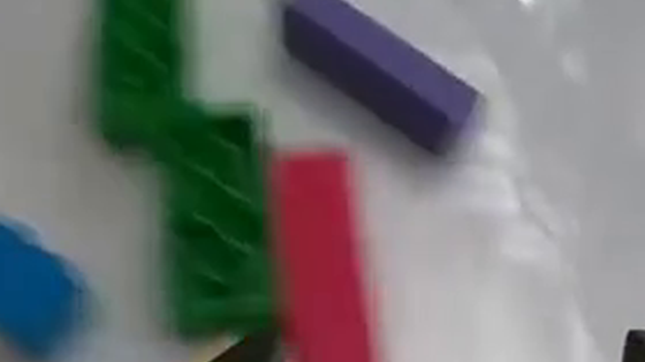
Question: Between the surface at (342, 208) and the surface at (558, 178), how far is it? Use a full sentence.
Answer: The surface at (342, 208) lies at a distance from the surface at (558, 178) of about 79 mm.

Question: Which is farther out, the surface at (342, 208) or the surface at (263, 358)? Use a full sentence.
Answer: Of the surface at (342, 208) and the surface at (263, 358), the more remote from the camera is the surface at (342, 208).

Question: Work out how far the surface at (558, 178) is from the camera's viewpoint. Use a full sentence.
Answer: The z-distance from the camera to the surface at (558, 178) is 249 mm.

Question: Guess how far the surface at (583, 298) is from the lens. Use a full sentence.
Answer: The camera sees the surface at (583, 298) at a depth of 227 mm.

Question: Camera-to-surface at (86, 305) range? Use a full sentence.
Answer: The range from the camera to the surface at (86, 305) is 216 mm.

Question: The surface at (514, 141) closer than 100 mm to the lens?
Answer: no

